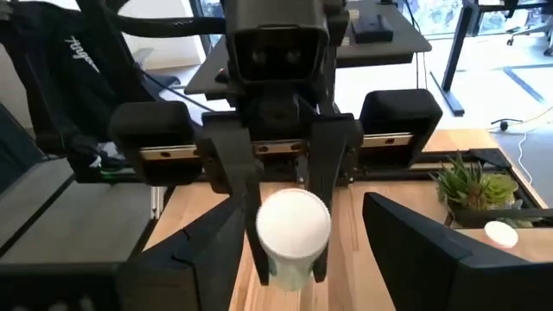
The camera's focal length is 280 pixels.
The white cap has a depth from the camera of 93 millimeters.
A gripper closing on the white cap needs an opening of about 24 millimeters.
